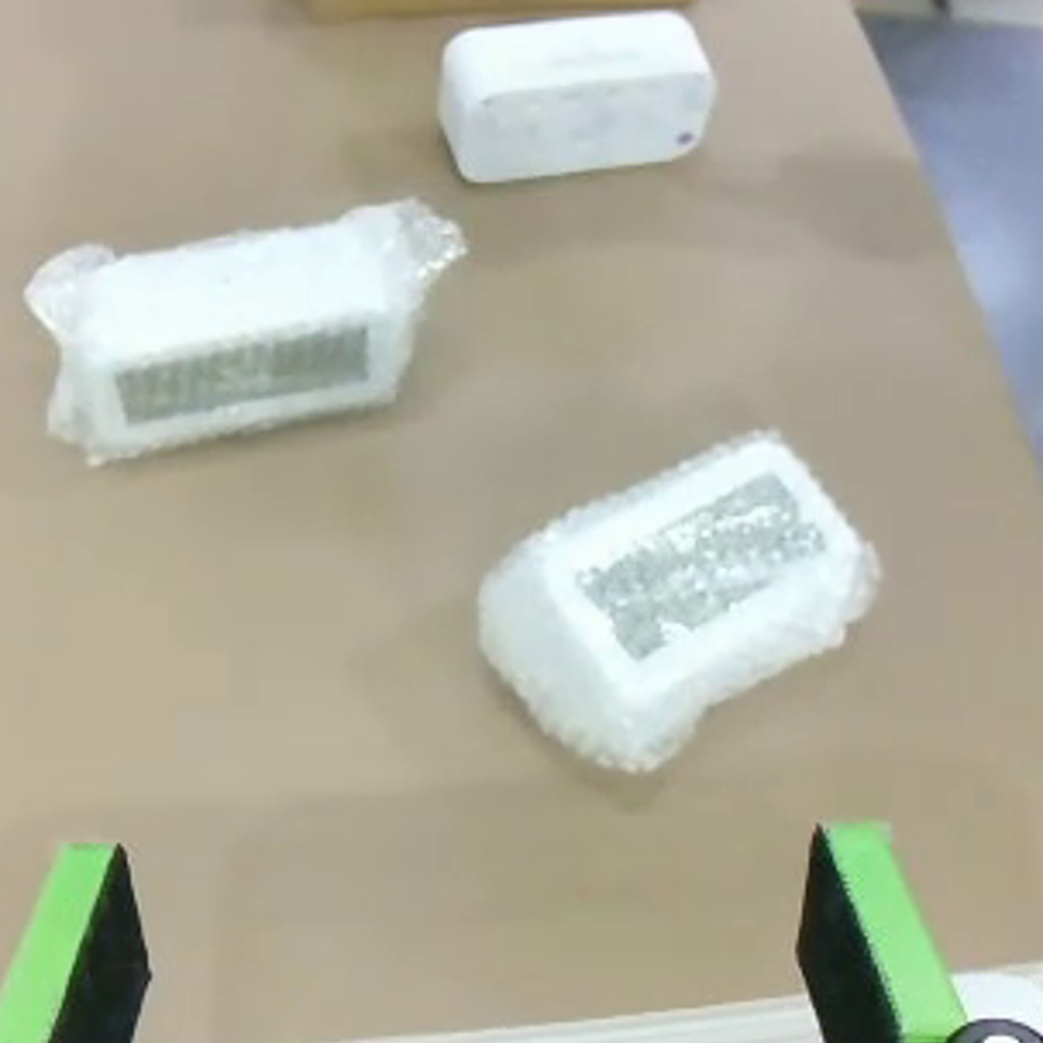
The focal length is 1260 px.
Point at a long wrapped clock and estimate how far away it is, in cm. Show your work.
Location: (228, 328)
Opposite edges: (61, 359), (426, 307)
Span in the image = sqrt((426 - 61)^2 + (359 - 307)^2) = 369 px
True span: about 15.2 cm
Distance from the camera = focal length * true span / span in the image = 1260 * 15.2 / 369 = 51.9 cm
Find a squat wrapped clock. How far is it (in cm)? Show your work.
Location: (683, 583)
Opposite edges: (607, 500), (737, 690)
Span in the image = sqrt((737 - 607)^2 + (690 - 500)^2) = 230 px
True span: about 8.8 cm
Distance from the camera = focal length * true span / span in the image = 1260 * 8.8 / 230 = 48.2 cm
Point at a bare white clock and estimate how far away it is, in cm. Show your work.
Location: (576, 94)
Opposite edges: (438, 111), (715, 80)
Span in the image = sqrt((715 - 438)^2 + (111 - 80)^2) = 279 px
True span: about 14.3 cm
Distance from the camera = focal length * true span / span in the image = 1260 * 14.3 / 279 = 64.6 cm
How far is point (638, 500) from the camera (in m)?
0.487
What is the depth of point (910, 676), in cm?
52.3
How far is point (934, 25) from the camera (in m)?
2.133
